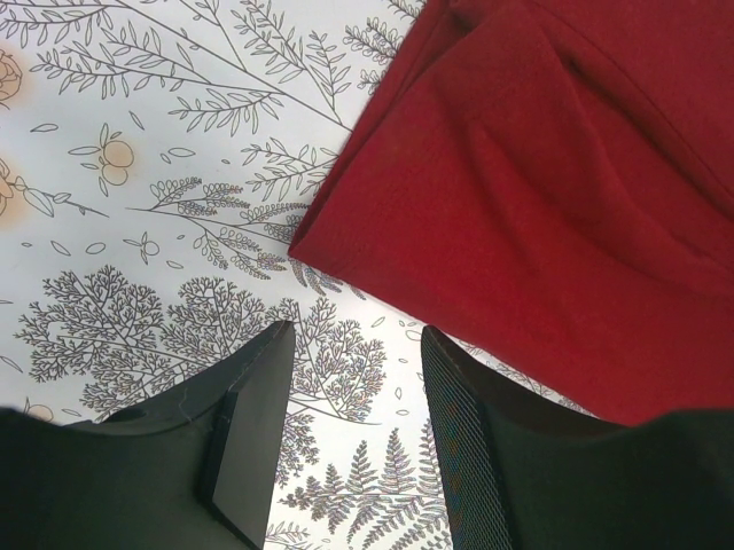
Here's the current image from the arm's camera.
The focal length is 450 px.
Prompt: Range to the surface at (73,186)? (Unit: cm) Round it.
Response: About 16 centimetres

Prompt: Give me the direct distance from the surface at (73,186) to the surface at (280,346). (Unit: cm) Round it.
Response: About 11 centimetres

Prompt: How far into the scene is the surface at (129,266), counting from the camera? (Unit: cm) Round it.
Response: About 18 centimetres

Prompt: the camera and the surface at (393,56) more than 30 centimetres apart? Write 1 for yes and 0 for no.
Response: 0

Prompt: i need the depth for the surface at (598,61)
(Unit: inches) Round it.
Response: About 7 inches

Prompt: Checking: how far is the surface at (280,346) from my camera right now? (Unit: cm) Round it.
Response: About 12 centimetres

